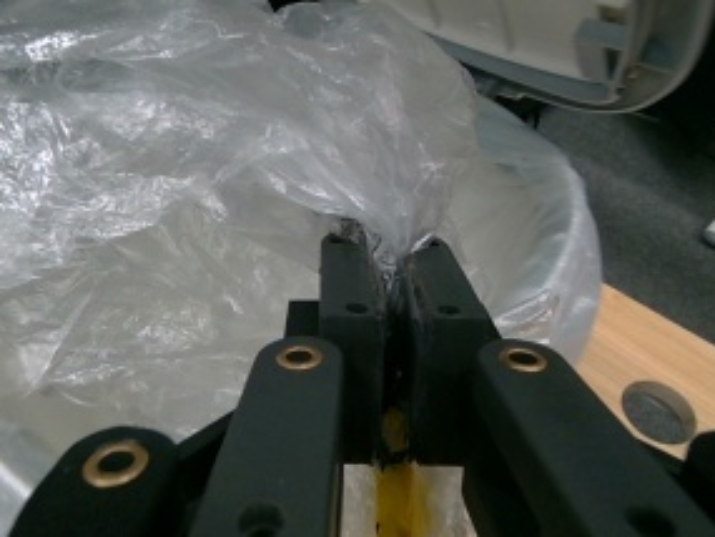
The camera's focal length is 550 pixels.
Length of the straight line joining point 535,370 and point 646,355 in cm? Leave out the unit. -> 41.4
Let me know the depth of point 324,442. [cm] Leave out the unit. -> 5.8
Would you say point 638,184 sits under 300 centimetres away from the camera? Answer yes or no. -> yes
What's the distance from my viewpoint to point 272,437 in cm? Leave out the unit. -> 5.8
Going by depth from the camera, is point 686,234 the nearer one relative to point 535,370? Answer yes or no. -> no
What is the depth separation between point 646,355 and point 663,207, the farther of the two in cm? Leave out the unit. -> 107.4
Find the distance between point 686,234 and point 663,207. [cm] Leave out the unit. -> 10.5
